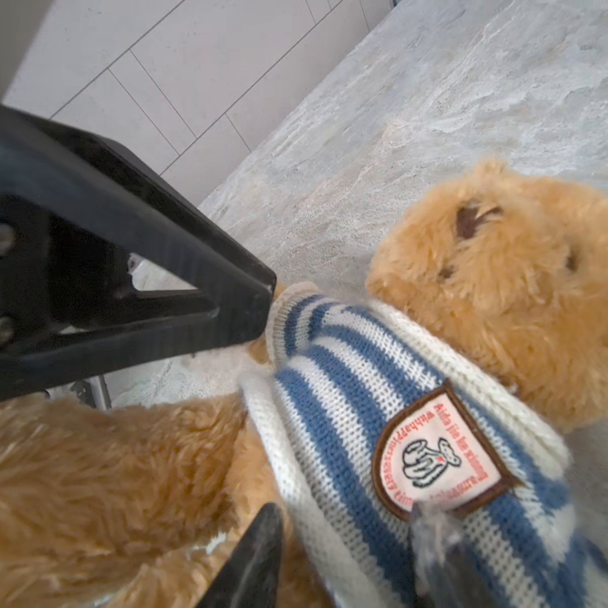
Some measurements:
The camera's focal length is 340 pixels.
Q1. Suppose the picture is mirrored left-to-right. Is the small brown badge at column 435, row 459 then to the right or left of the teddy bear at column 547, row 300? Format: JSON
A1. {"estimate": "right"}

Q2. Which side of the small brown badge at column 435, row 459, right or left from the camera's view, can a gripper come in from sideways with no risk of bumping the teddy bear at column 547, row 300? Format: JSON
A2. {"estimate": "left"}

